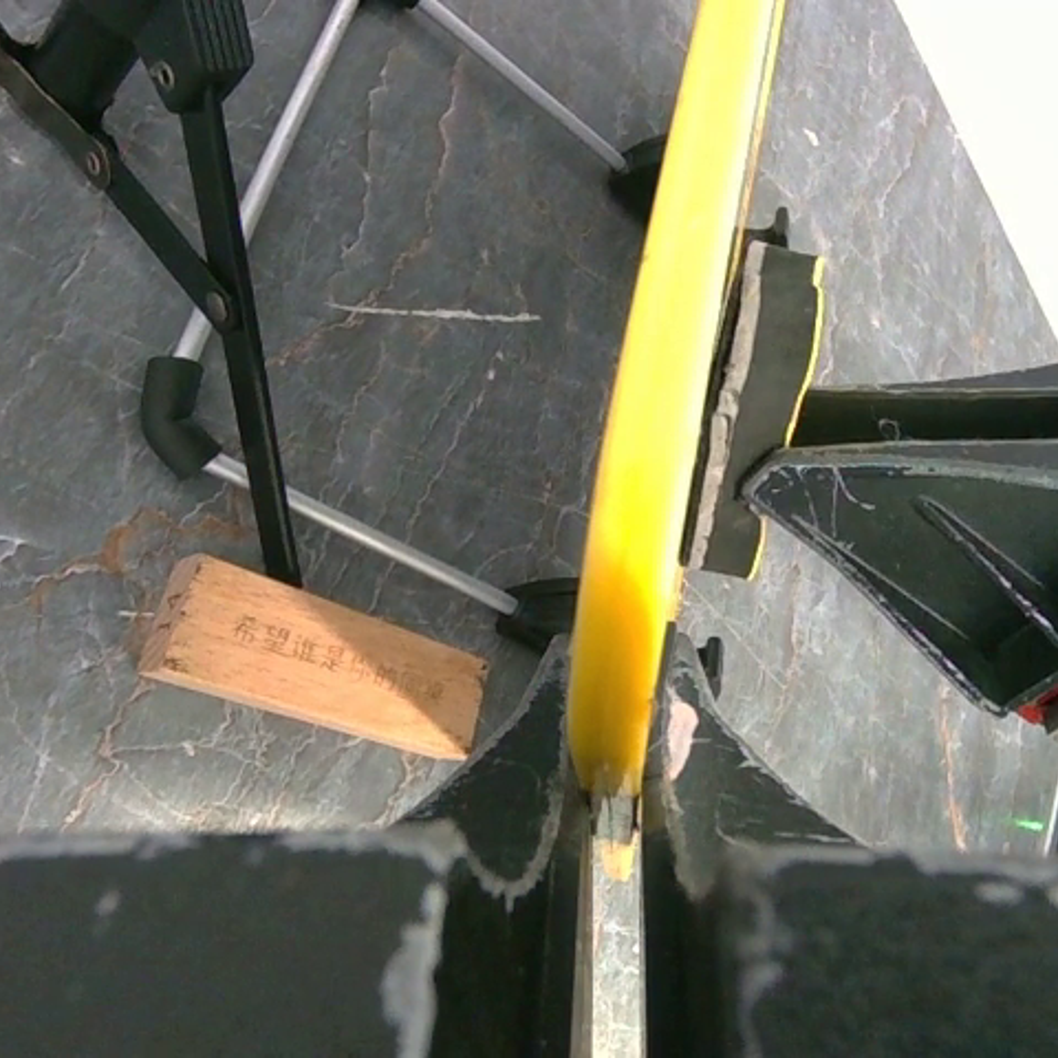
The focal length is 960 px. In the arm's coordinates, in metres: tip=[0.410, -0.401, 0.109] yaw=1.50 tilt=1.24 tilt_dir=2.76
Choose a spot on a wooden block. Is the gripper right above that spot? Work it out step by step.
Wooden block: at (258, 644)
Going straight down, the gripper lands at: (360, 685)
Offset right in the picture ≈ -0.024 m
Offset up in the picture ≈ 0.007 m
Picture right, in the arm's axes = (cos(yaw), sin(yaw)) = (cos(1.50), sin(1.50)) = (0.071, 0.997)
Picture up, in the arm's axes = (-sin(yaw), cos(yaw)) = (-0.997, 0.071)
Move = offset right · picture right + offset up · picture up = -0.024 · (0.071, 0.997) + 0.007 · (-0.997, 0.071) = (-0.009, -0.023) m
New position = tip + move = (0.410, -0.401) + (-0.009, -0.023) = (0.401, -0.424) m
Distance to move = √((-0.009)² + (-0.023)²) = 0.025 m
Lined up (within 0.02 m)? 0.025 ≥ 0.02, so no
